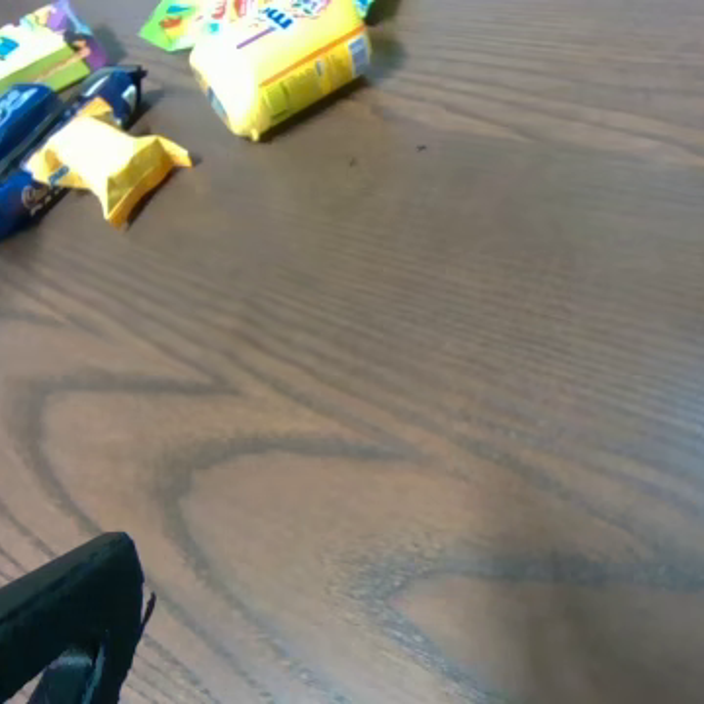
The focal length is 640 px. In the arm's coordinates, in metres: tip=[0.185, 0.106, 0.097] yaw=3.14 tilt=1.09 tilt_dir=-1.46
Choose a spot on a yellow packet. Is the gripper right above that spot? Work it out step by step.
Yellow packet: pixel (96, 159)
Where the gripper would land: (522, 700)
Offset right in the image: about -0.208 m
Offset up in the image: about 0.259 m
Image right, in the arm's axes = (cos(yaw), sin(yaw)) = (cos(3.14), sin(3.14)) = (-1.000, 0.002)
Image up, in the arm's axes = (-sin(yaw), cos(yaw)) = (-0.002, -1.000)
Move = offset right * image right + offset up * image up = -0.208 * (-1.000, 0.002) + 0.259 * (-0.002, -1.000) = (0.207, -0.259) m
New position = tip + move = (0.185, 0.106) + (0.207, -0.259) = (0.392, -0.153) m
Length of the move = sqrt(0.207^2 + (-0.259)^2) = 0.332 m
Lined up (within 0.02 m)? 0.332 >= 0.02, so no
